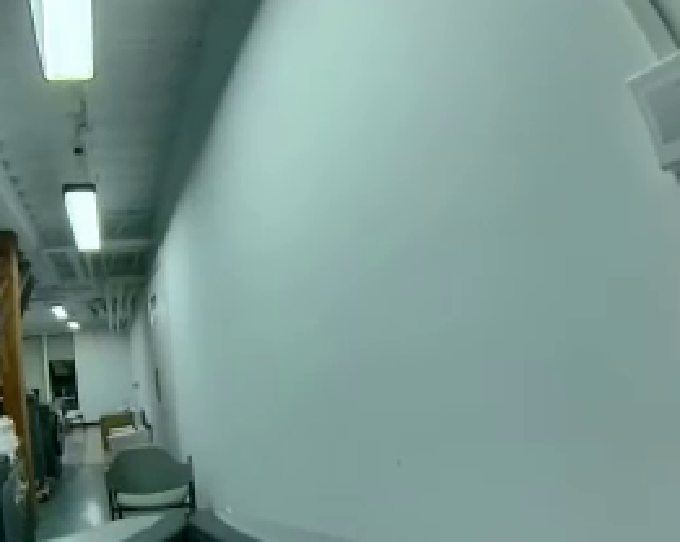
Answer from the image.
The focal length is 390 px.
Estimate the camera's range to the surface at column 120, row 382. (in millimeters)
It's about 4331 mm away.
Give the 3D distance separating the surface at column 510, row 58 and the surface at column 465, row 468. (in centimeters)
Somewhere around 54.5 cm.
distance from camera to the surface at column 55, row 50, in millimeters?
Estimated at 985 mm.
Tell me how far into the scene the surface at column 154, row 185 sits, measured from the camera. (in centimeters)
The surface at column 154, row 185 sits about 286.7 cm away.
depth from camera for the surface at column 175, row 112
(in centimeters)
I'd say 207.8 cm.
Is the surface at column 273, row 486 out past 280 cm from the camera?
no
